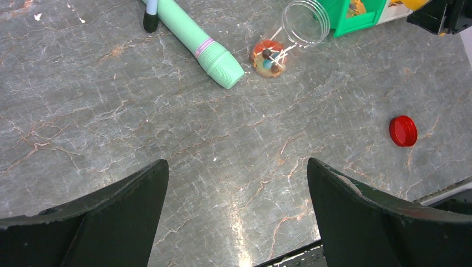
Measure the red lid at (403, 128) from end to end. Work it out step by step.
True size ≈ 6.3 cm
Edges: (403, 115), (403, 146)
Size in the image = 146 - 115 = 31 px
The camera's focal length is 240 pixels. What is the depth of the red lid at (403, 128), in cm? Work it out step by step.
Depth = focal length · true size / size in the image = 240 · 6.3 / 31 = 48.8 cm
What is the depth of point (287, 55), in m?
0.356
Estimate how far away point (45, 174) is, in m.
0.274
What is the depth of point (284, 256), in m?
0.358
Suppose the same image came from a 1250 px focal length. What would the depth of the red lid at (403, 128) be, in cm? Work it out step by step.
Depth = focal length · true size / size in the image = 1250 · 6.3 / 31 = 254.0 cm
